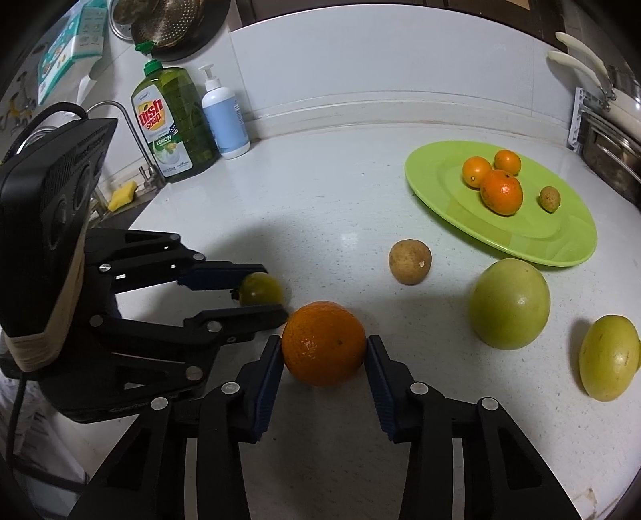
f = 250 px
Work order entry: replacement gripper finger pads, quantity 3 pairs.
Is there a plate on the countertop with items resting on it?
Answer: Yes, there is a plate on the countertop with items resting on it.
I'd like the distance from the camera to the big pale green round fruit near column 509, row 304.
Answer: 92 millimetres
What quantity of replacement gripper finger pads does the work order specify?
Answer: The work order specifies 3 pairs of replacement gripper finger pads.
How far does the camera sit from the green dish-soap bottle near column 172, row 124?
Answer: 292 millimetres
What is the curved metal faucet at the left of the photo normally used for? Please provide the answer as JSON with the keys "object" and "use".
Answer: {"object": "faucet", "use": "dispensing water into a sink"}
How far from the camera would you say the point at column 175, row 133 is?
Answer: 304 millimetres
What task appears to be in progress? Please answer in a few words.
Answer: Picking up fruit with grippers.
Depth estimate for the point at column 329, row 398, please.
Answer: 117 millimetres
